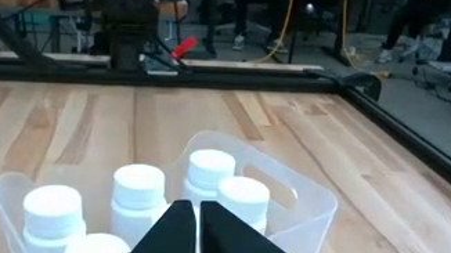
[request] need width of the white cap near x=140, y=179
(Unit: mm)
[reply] approximately 35 mm
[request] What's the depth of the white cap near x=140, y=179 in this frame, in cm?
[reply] approximately 31.9 cm
